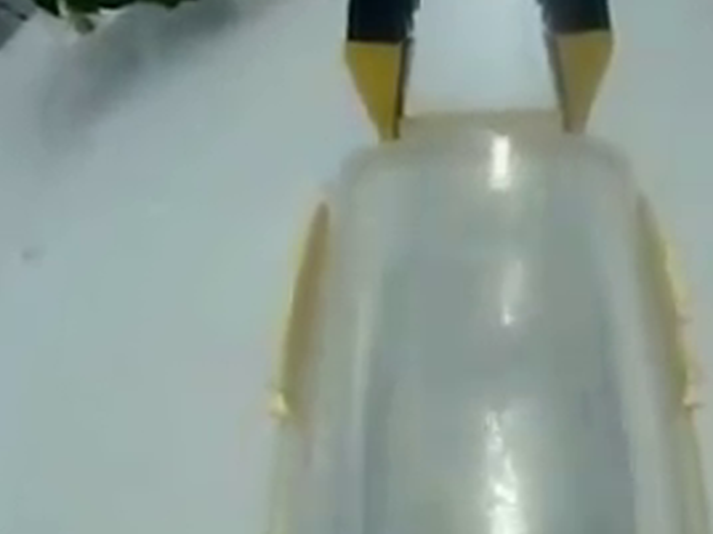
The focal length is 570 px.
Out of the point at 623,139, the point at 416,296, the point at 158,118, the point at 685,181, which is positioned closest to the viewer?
the point at 416,296

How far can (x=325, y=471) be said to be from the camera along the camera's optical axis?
7.87 inches

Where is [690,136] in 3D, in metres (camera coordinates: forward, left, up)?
(0.314, -0.207, 0.095)

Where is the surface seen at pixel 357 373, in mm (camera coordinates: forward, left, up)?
(220, 0, -42)

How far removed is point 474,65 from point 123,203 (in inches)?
10.91

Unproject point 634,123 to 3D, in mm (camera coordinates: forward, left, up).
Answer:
(330, -173, 101)

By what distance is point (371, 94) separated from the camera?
0.211 m

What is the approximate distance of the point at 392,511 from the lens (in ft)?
0.609

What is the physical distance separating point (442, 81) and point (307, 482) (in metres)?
0.303

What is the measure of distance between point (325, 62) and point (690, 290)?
1.098ft

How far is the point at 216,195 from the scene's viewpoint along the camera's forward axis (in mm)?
374

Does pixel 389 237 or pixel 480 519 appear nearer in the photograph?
pixel 480 519

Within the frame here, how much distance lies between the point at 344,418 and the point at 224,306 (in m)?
0.126

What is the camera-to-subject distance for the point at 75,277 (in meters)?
0.369

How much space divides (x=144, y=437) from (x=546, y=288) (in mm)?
211

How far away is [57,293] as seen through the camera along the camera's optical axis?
1.199ft

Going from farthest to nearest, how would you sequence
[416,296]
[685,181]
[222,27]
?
[222,27], [685,181], [416,296]

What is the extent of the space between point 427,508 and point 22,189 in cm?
49.5

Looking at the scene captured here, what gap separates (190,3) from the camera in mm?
653

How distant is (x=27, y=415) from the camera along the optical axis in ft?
1.008

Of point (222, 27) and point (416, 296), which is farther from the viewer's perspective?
point (222, 27)

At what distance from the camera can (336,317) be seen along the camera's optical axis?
9.33 inches

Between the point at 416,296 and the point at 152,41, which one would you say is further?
the point at 152,41
